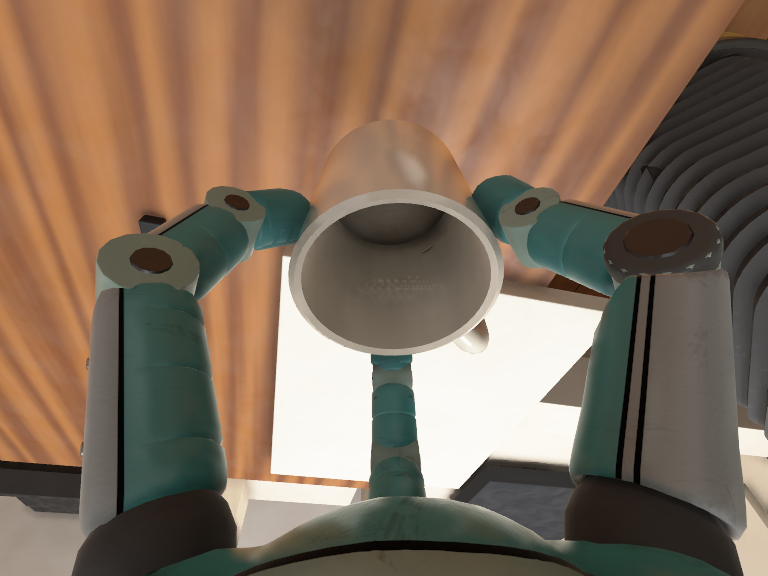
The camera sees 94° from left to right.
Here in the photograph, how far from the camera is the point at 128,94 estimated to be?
24.4 centimetres

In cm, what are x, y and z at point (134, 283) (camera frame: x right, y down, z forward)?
(-4.7, -0.1, 6.6)

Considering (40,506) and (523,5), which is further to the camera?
(40,506)

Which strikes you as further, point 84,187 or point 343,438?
point 343,438

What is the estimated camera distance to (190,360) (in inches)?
2.42

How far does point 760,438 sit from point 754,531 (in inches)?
9.30

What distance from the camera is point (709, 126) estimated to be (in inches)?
22.17

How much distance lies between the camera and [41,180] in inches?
11.12

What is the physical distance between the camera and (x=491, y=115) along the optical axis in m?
0.255

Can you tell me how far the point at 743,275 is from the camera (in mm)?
448

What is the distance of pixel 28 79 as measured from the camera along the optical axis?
0.237 metres

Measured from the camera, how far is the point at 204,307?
374mm

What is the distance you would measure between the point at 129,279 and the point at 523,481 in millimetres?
1043

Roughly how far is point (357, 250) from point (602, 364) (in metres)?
0.132

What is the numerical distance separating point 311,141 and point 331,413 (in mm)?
340

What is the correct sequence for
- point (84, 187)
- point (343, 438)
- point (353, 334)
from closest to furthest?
point (353, 334) < point (84, 187) < point (343, 438)

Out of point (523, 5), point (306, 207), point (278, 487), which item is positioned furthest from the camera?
point (278, 487)

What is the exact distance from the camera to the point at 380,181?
0.100m

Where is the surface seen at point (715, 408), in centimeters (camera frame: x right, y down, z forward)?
(4.5, 1.6, 4.8)

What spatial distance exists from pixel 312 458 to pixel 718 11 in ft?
2.070

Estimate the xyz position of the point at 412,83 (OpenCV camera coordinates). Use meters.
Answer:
(0.019, -0.138, 0.241)

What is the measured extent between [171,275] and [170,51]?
23.5cm

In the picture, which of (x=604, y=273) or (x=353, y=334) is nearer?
(x=604, y=273)
